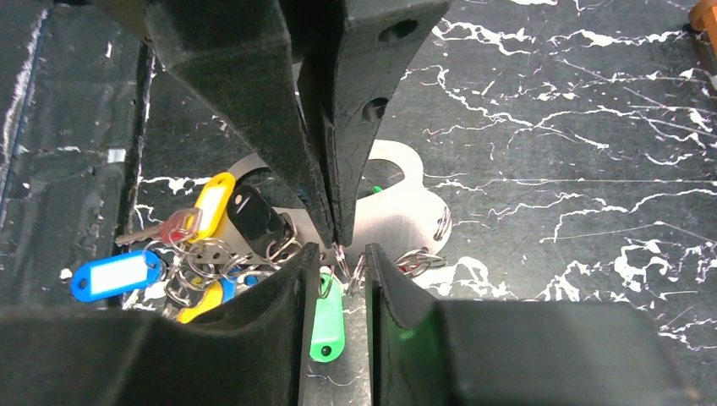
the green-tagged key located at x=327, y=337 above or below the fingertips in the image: below
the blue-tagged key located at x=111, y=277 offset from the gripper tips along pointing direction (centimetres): 2
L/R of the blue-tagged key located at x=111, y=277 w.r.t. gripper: left
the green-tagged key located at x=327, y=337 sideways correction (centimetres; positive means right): -1
